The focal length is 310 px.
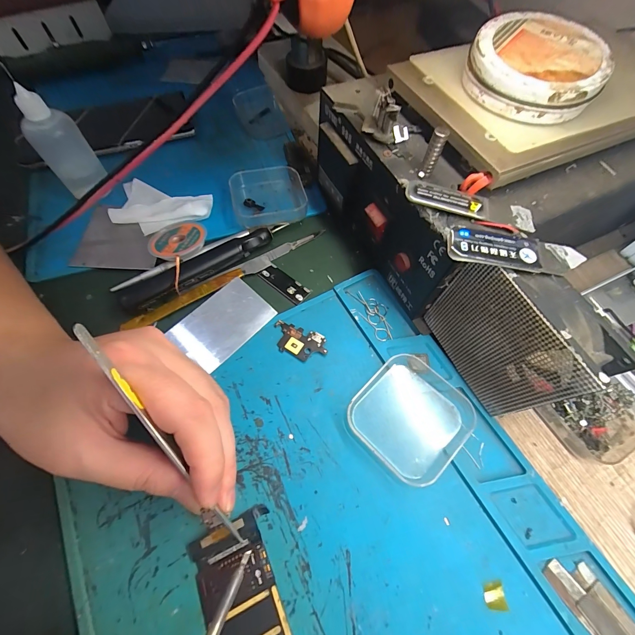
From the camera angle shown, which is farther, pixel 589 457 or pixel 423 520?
pixel 589 457

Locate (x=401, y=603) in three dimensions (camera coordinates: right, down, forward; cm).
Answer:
(4.3, 14.8, 15.8)

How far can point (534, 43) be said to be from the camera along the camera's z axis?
0.168 meters

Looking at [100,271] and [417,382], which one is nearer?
[417,382]

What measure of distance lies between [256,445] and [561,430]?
0.654 ft

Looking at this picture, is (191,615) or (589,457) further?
(589,457)

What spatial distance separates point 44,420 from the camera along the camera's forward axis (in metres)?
0.138

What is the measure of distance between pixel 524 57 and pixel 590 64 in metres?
0.035

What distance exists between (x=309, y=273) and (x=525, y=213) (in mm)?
150

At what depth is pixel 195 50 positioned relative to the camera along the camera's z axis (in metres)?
0.398

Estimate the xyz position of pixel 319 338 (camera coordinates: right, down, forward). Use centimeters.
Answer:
(0.1, 1.5, 21.9)

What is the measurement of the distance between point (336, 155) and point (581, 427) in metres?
0.244

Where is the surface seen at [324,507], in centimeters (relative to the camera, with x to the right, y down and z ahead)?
(0.4, 10.9, 17.7)

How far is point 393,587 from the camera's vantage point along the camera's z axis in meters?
0.161

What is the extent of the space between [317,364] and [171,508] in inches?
4.69

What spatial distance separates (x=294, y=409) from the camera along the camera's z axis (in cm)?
20.1

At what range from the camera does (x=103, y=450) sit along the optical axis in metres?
0.140

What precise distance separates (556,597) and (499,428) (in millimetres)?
83

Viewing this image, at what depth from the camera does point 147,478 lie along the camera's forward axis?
0.145m

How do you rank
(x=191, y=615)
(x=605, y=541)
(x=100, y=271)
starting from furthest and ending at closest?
(x=100, y=271), (x=605, y=541), (x=191, y=615)

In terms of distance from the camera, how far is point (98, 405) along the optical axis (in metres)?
0.134

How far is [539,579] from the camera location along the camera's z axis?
16.1cm

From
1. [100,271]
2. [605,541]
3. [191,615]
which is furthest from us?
[100,271]
